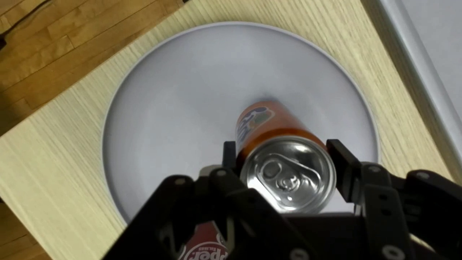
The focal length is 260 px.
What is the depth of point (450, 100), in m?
0.233
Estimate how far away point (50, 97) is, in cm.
106.3
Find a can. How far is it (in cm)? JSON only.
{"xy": [284, 163], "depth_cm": 14.3}
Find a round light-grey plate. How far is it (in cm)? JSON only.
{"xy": [230, 64], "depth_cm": 24.1}
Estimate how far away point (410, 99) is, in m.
0.238
